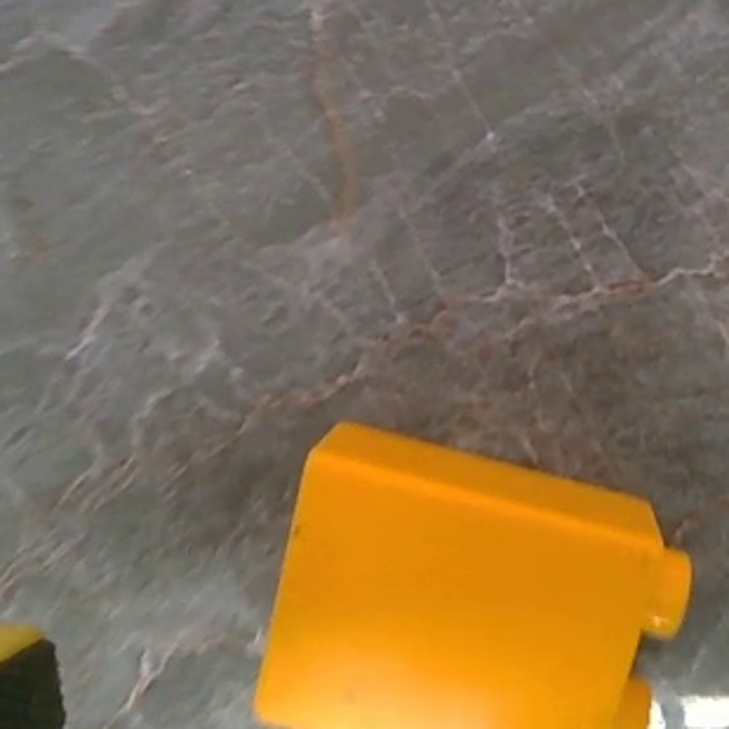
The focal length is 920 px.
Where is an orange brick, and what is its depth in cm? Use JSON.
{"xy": [462, 612], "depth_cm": 9.6}
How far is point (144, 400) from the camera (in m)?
0.11
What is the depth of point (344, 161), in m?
0.11
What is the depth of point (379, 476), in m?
0.10
